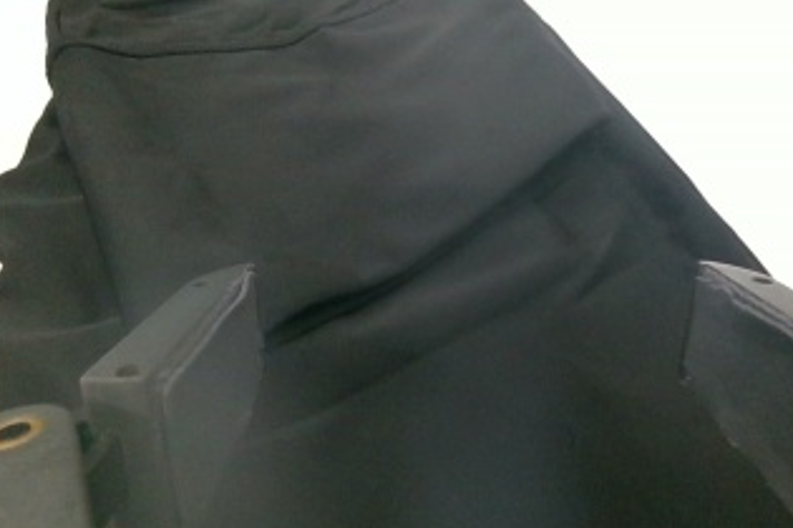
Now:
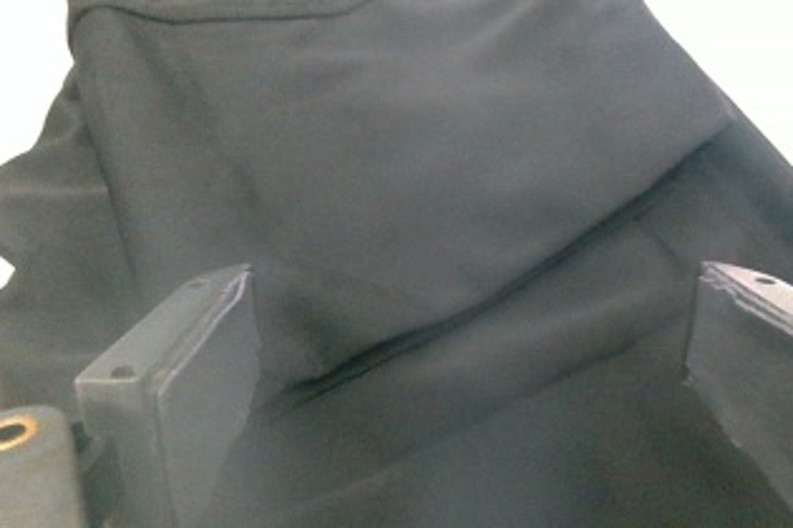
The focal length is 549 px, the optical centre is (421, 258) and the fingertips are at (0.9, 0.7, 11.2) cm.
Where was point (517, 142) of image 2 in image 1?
[438, 143]
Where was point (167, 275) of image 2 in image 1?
[136, 264]
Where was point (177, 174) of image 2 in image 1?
[143, 183]
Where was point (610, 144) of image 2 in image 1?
[508, 139]
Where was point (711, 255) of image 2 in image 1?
[597, 226]
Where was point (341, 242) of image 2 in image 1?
[287, 231]
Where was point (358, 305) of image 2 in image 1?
[295, 278]
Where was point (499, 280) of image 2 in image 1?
[422, 256]
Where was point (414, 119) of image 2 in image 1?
[350, 127]
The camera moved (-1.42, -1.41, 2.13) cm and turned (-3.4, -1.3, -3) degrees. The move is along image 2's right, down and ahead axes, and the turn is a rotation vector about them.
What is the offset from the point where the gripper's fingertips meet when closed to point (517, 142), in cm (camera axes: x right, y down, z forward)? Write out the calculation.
Same point in image 1: (438, 143)
Lens distortion: small
Corrected for the turn = (438, 143) rotated by (3.4, 1.3, 3) degrees = (458, 110)
Shift in x = 458 - 517 = -59 px
Pixels from centre = 458 - 421 = 37 px
Depth = (focal length · move right - pixels from centre · move ahead) / shift = (549 · (-1.42) - 37 · 2.13) / (-59) = (-779.58 - 78.81) / (-59) = -858.39 / (-59) = 14.5 cm
Right of the camera = (x - centre x) · depth / focal length = (517 - 421) · 14.5 / 549 = 2.5 cm
Down from the camera = (y - centre y) · depth / focal length = (142 - 258) · 14.5 / 549 = -3.1 cm
From the fingertips = (right, down, depth) - fingertips = (2.5, -3.1, 14.5) - (0.9, 0.7, 11.2) = (1.6, -3.8, 3.3) cm
Between the fingers? no
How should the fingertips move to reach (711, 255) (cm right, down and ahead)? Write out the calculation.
Same point in image 1: (597, 226)
Lens distortion: small
Corrected for the turn = (597, 226) rotated by (3.4, 1.3, 3) degrees = (614, 203)
Shift in x = 614 - 711 = -97 px
Pixels from centre = 614 - 421 = 193 px
Depth = (focal length · move right - pixels from centre · move ahead) / shift = (549 · (-1.42) - 193 · 2.13) / (-97) = (-779.58 - 411.09) / (-97) = -1190.67 / (-97) = 12.3 cm
Right of the camera = (x - centre x) · depth / focal length = (711 - 421) · 12.3 / 549 = 6.5 cm
Down from the camera = (y - centre y) · depth / focal length = (255 - 258) · 12.3 / 549 = -0.1 cm
From the fingertips = (right, down, depth) - fingertips = (6.5, -0.1, 12.3) - (0.9, 0.7, 11.2) = (5.6, -0.8, 1.1) cm
Between the fingers? no
